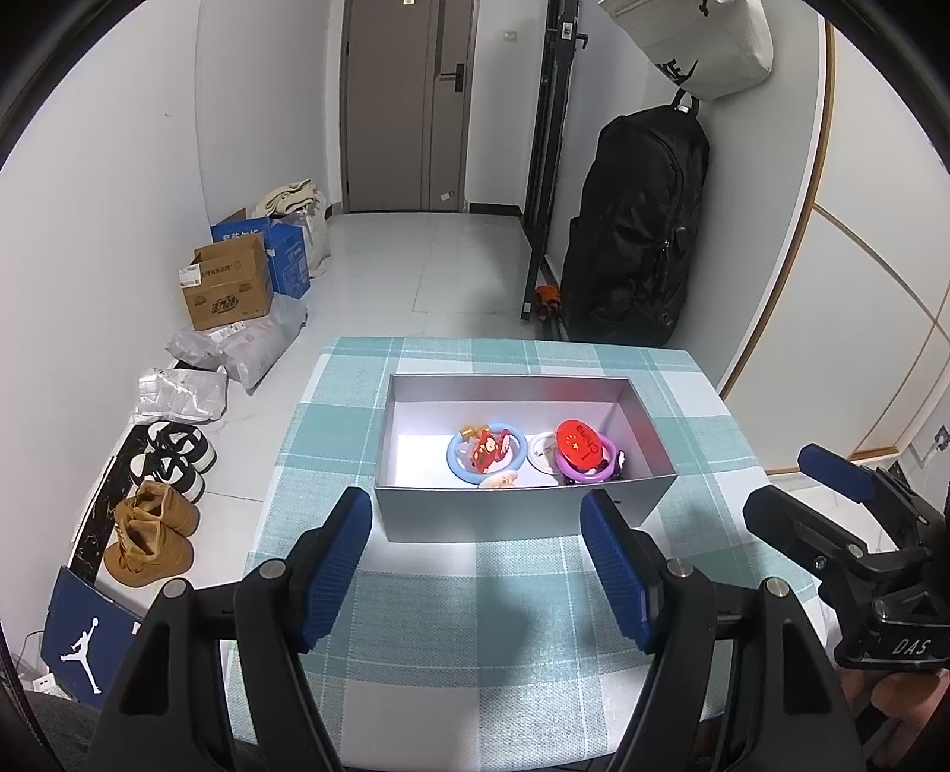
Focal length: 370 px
Edge to edge, the red badge located at (579,443) spans 42 millimeters.
A straight line from the red badge located at (579,443) to the plastic bag located at (170,395) would be 997 millimeters long.
In the depth comparison of the plastic bag located at (170,395) and the grey box located at (423,502), the closer one is the grey box.
From where the picture was taken, the red badge located at (579,443) is about 265 millimeters away.
